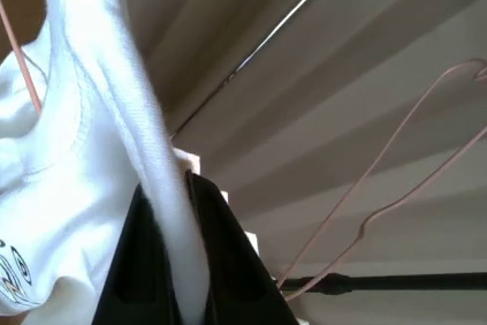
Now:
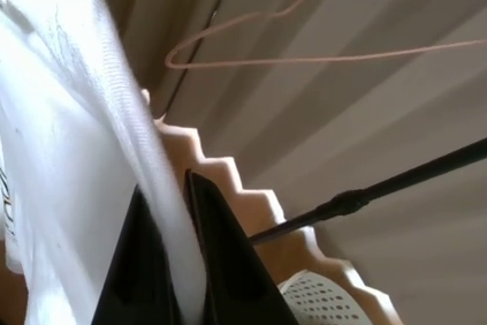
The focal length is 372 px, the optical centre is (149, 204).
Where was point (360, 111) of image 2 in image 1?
[361, 187]
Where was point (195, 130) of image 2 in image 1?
[197, 158]
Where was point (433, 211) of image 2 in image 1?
[403, 296]
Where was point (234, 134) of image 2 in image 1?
[235, 172]
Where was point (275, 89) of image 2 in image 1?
[287, 144]
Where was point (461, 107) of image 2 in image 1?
[453, 212]
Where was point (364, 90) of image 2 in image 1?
[369, 170]
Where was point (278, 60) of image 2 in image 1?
[296, 119]
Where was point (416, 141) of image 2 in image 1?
[404, 229]
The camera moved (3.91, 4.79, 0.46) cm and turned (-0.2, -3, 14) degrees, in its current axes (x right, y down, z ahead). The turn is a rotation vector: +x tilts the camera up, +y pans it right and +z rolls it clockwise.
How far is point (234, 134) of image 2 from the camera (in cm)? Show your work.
Match in image 1: (235, 172)
Lens distortion: small
Corrected for the turn = (235, 172) rotated by (0.2, 3, -14) degrees = (245, 148)
Parallax in y = 148 − 134 = 14 px
Pixels from centre = 148 − 204 = -56 px
Depth = (focal length × move down − pixels from centre × move ahead) ÷ parallax = (372 × 4.79 − (-56) × 0.46) ÷ 14 = (1781.88 − (-25.76)) ÷ 14 = 1807.64 ÷ 14 = 129.1 cm
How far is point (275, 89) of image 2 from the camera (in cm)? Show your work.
Match in image 1: (287, 144)
Lens distortion: small
Corrected for the turn = (287, 144) rotated by (0.2, 3, -14) degrees = (290, 107)
Parallax in y = 107 − 89 = 18 px
Pixels from centre = 107 − 204 = -97 px
Depth = (focal length × move down − pixels from centre × move ahead) ÷ parallax = (372 × 4.79 − (-97) × 0.46) ÷ 18 = (1781.88 − (-44.62)) ÷ 18 = 1826.5 ÷ 18 = 101.5 cm
